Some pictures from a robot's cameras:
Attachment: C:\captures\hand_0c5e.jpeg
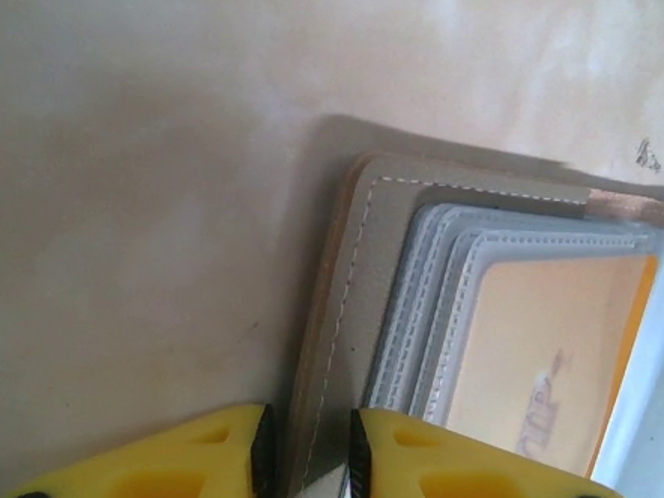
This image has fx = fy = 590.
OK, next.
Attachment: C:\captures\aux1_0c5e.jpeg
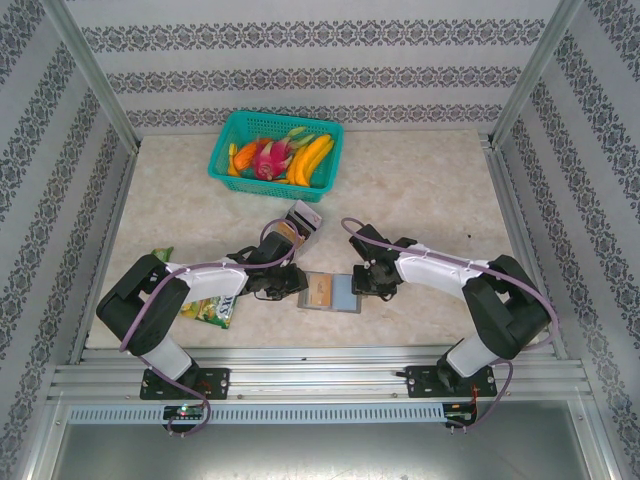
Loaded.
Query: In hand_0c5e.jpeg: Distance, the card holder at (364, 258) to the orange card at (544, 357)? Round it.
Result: Straight line: 6 centimeters.
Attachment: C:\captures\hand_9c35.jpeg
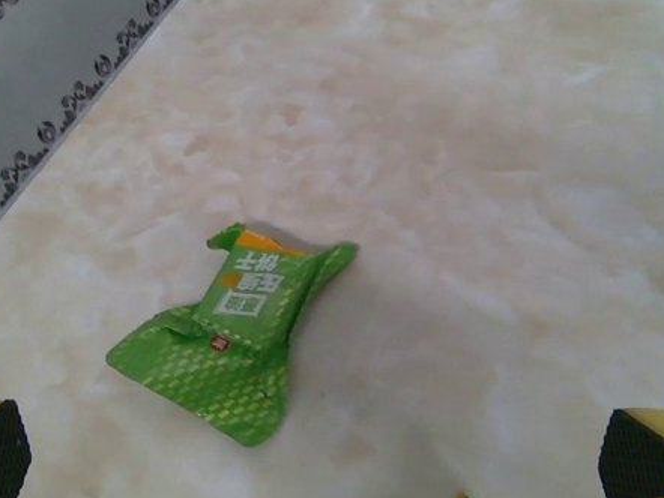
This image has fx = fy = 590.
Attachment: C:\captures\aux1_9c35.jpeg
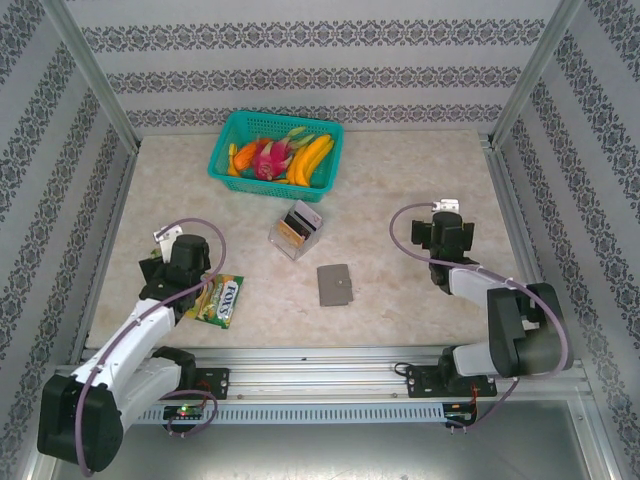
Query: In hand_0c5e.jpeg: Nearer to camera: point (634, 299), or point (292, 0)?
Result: point (292, 0)
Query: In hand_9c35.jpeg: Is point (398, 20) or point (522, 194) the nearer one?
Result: Should be point (522, 194).
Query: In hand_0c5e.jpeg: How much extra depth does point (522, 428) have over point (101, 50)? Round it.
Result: Something like 6 centimeters.
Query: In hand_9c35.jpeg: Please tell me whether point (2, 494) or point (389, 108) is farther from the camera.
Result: Point (389, 108) sits farther back.
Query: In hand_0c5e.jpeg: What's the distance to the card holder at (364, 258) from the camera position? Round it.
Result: The camera is 9 centimeters from the card holder at (364, 258).
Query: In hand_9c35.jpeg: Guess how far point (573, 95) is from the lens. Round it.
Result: 26 centimeters from the camera.
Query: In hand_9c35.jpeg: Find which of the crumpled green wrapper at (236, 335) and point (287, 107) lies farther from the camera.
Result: Point (287, 107) is further.
